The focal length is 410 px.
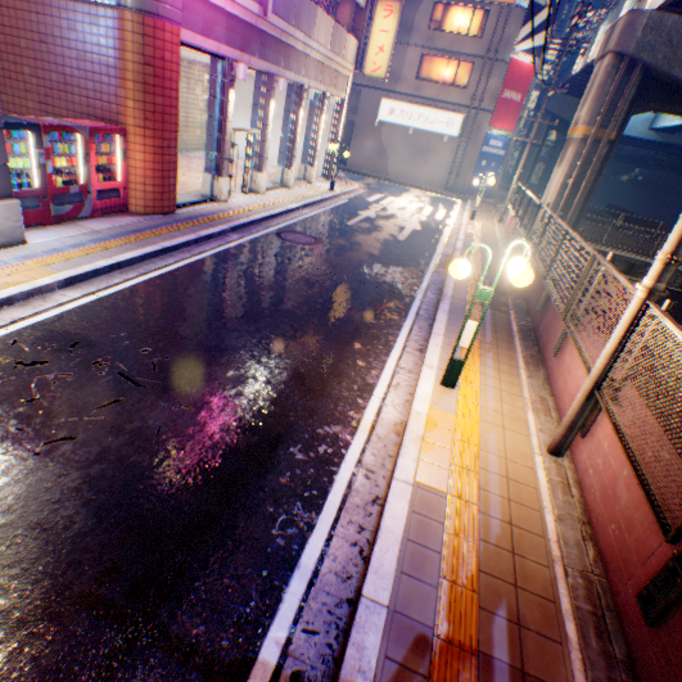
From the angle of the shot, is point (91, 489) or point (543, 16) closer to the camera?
point (91, 489)

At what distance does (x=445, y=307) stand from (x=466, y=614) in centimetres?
690

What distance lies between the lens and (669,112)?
18288 millimetres

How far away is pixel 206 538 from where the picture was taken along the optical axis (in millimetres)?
3734

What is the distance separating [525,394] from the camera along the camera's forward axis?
678 centimetres

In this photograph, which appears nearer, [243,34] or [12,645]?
[12,645]

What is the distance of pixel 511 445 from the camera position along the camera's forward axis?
18.2ft

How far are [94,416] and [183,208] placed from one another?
9.33 metres

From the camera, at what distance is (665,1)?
588 inches

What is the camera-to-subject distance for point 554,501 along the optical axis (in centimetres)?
477

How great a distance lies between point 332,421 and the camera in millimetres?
5503

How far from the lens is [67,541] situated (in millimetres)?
3447

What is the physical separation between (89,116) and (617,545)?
13203 mm

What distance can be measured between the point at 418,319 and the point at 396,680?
22.7 feet

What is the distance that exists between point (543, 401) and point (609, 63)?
18341 millimetres

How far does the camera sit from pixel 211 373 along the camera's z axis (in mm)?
5866

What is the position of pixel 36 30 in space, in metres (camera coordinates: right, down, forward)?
(-7.37, -7.53, 9.53)

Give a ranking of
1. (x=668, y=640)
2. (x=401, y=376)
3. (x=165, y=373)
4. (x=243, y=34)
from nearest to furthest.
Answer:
(x=668, y=640)
(x=165, y=373)
(x=401, y=376)
(x=243, y=34)

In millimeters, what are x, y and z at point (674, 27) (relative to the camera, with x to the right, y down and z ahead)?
(12821, -12066, 15788)

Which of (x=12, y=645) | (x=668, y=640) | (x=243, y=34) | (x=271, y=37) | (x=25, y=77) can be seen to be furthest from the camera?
(x=271, y=37)

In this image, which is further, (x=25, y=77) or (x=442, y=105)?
(x=442, y=105)

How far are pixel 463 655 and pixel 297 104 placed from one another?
19.0m

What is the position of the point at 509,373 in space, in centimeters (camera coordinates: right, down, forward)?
(295, 55, 732)
